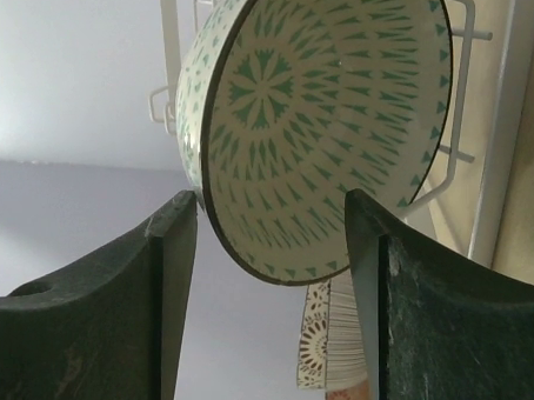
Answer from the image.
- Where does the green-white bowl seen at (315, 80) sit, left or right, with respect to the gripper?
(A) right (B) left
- A
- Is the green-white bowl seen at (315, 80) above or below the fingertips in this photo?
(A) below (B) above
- B
